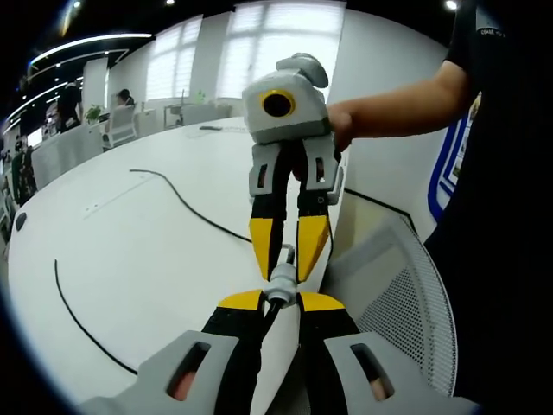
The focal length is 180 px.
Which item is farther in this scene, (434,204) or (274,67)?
(274,67)

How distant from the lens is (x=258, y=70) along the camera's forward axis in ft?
7.051

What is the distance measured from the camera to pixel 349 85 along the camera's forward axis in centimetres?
179.2

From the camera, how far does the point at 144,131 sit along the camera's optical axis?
2.518 metres

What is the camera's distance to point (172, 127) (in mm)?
2738

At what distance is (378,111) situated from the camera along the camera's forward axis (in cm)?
21.5

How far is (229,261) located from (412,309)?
29.7cm

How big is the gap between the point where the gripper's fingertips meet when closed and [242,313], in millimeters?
43

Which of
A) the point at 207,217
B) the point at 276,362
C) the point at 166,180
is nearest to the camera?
the point at 276,362

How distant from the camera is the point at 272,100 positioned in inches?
5.18

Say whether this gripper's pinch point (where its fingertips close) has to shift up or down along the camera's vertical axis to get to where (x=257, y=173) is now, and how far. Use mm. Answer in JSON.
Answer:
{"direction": "up", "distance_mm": 93}

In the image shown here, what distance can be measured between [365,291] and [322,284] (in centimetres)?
10.8

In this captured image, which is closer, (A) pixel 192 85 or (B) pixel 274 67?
(B) pixel 274 67

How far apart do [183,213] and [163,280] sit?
0.185 m

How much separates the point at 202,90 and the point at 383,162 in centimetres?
319.3

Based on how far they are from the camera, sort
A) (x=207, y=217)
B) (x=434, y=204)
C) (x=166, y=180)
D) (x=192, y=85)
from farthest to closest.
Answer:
(x=192, y=85) > (x=434, y=204) > (x=166, y=180) > (x=207, y=217)

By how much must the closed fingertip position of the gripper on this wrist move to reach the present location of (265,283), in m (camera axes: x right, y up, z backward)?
(-0.027, -0.064, -0.176)

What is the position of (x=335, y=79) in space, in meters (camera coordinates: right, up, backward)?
(0.713, 1.659, -1.827)

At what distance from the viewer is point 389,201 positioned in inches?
91.50

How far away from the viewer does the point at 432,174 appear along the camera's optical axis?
1.591 metres

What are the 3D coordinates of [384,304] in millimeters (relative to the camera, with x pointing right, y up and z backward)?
(141, -126, -193)

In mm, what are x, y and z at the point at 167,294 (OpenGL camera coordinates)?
(-179, -133, -230)

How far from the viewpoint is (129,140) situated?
2.074 m

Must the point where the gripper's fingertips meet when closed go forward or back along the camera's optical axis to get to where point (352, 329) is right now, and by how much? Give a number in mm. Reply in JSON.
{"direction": "back", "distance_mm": 52}

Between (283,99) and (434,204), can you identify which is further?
(434,204)

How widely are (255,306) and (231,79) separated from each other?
3.229m

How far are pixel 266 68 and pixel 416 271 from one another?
291.0 centimetres
